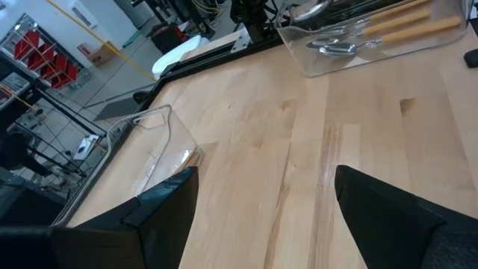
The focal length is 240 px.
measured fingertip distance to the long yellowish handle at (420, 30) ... 40.3 centimetres
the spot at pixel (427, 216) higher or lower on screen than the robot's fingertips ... lower
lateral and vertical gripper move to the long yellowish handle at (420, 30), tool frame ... right: 25.9 centimetres; up: 8.4 centimetres
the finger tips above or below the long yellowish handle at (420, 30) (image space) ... below
